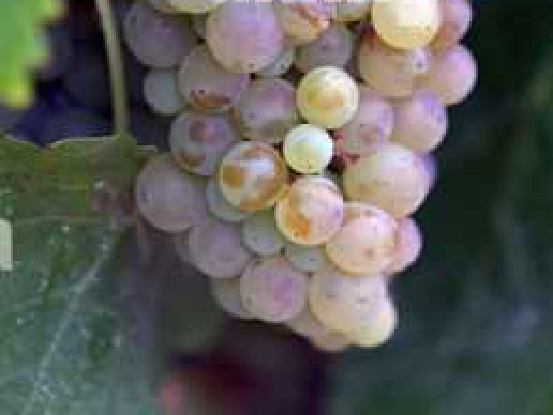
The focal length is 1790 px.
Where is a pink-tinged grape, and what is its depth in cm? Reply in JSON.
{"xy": [389, 180], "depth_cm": 40.3}
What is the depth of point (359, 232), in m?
0.40
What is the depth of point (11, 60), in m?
0.29
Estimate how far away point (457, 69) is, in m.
0.42
